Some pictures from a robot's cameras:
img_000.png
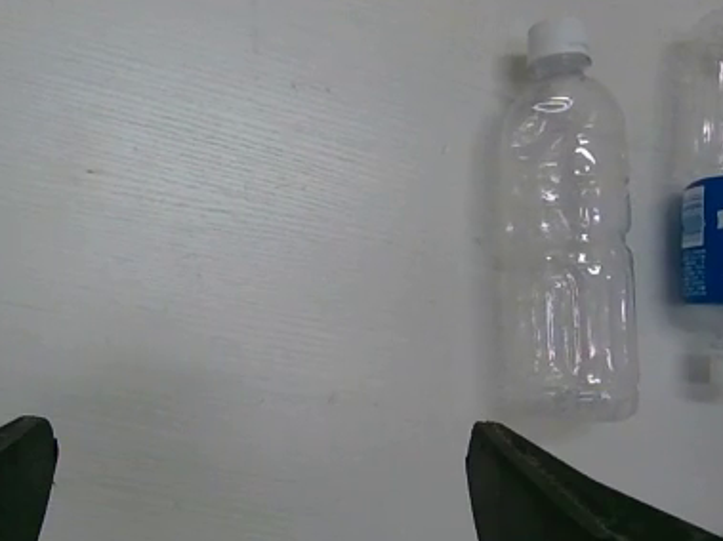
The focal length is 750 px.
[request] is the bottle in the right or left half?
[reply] Right.
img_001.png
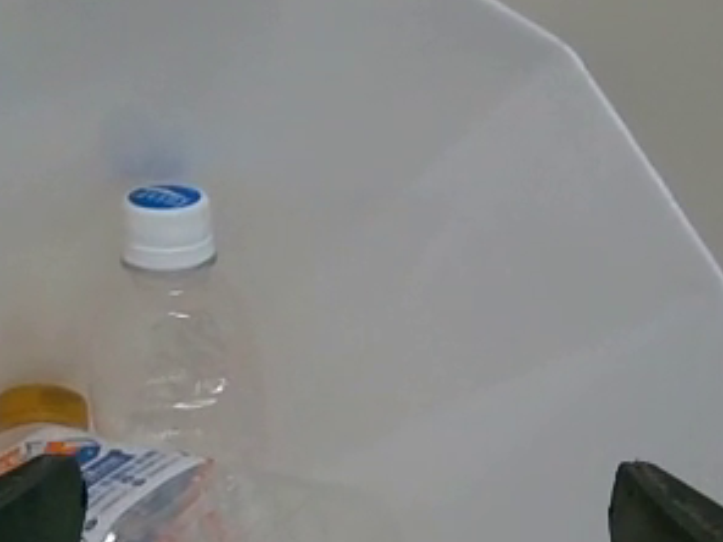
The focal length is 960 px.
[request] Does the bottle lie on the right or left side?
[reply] Left.
